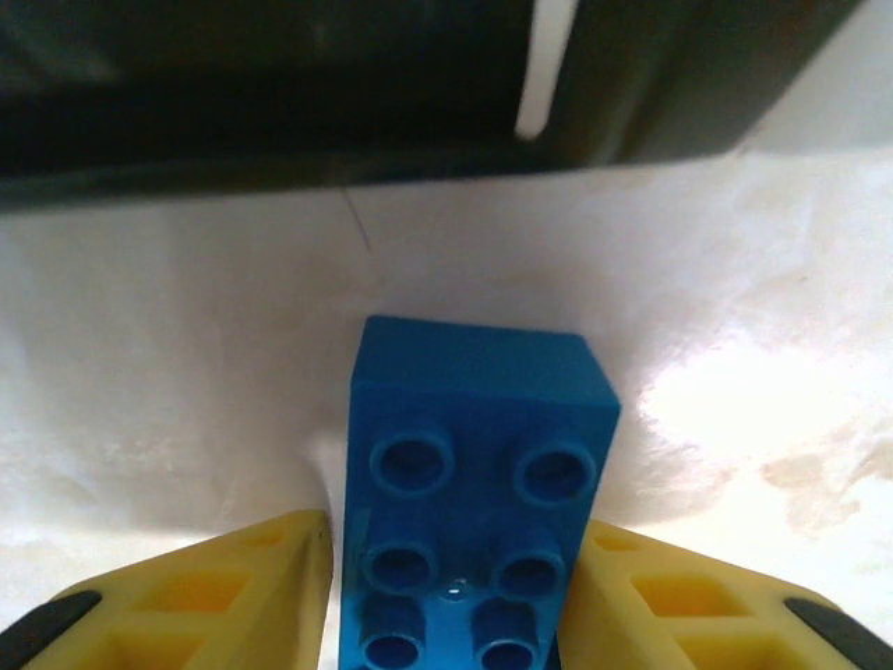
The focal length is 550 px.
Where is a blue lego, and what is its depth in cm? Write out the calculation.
Position in the image: (482, 426)
Edges: (346, 492), (590, 504)
Size in pixels = √((590 − 346)² + (504 − 492)²) = 244 px
Real size ≈ 3.0 cm
Depth = focal length × real size ÷ size in pixels = 550 × 3.0 ÷ 244 = 6.8 cm
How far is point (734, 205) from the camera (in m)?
0.072
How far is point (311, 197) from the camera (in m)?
0.071
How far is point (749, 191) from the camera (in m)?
0.071
